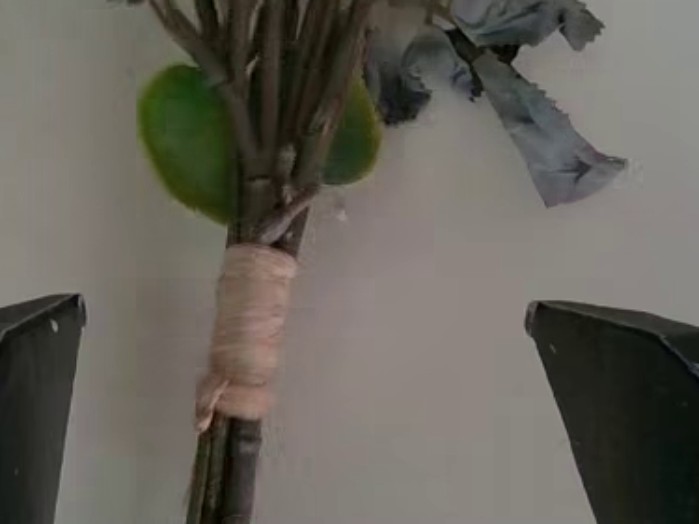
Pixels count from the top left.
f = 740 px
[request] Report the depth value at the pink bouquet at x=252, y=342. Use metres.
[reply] 0.132 metres.
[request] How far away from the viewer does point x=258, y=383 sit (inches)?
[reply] 5.2 inches.
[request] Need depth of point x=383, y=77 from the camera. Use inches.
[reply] 7.1 inches.
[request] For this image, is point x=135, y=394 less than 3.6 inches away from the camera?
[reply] No.
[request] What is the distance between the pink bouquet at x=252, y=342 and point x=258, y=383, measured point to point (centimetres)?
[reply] 0.7 centimetres.
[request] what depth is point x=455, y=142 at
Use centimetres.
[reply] 18.2 centimetres.
